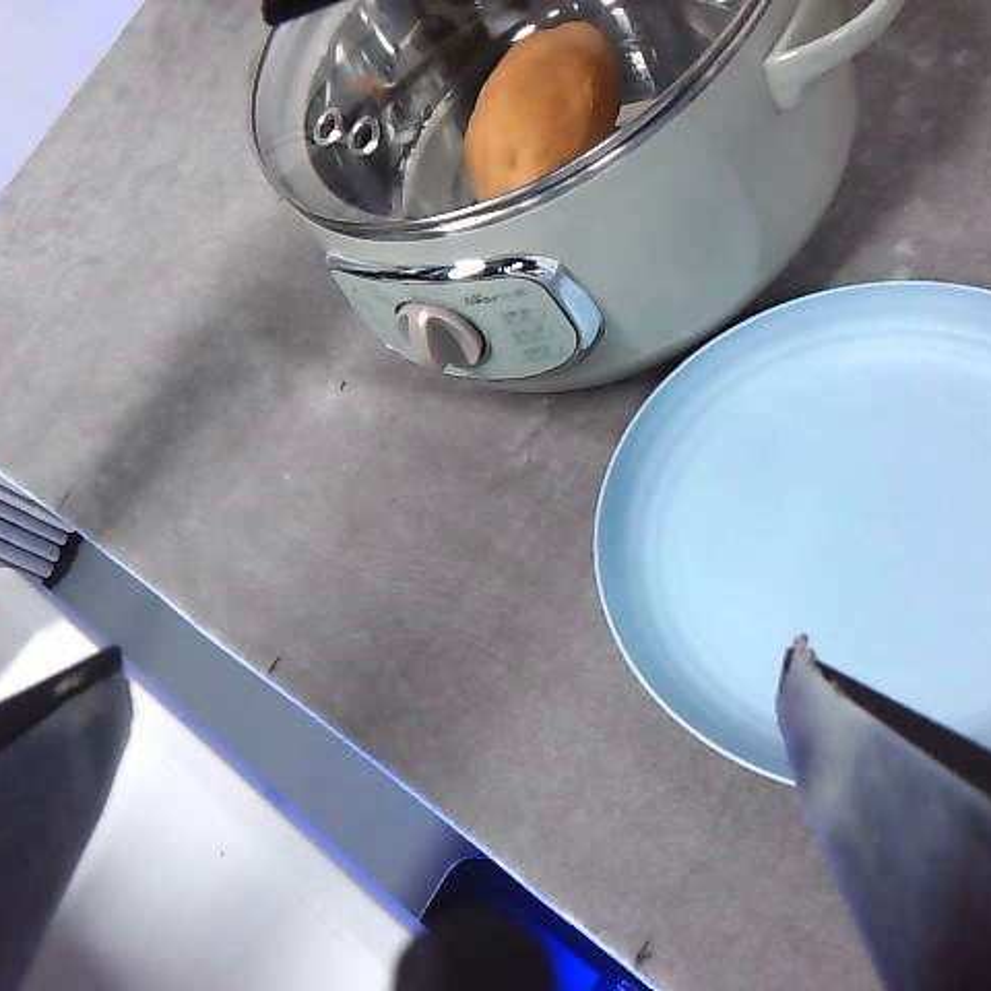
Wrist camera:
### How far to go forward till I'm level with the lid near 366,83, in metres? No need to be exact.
About 0.39 metres, forward only.

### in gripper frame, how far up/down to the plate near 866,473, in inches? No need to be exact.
The up/down move of the end effector in its own frame that lines it up with the plate near 866,473 is 2 inches down.

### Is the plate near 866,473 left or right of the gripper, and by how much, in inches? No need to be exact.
My estimate is 6 inches to the right.

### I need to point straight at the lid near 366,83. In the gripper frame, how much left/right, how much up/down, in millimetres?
To line the gripper up with the lid near 366,83 in its own frame, it should move 45 millimetres to the left and 94 millimetres up.

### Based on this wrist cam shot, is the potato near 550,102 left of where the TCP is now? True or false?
False.

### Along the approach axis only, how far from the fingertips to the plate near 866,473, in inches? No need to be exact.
That'd be 9 inches.

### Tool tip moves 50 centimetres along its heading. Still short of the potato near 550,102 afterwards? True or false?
False.

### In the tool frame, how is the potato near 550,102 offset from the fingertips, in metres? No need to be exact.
The hand-frame displacement from the fingertips to the potato near 550,102 is 0.04 metres to the right, 0.08 metres up and 0.31 metres forward.

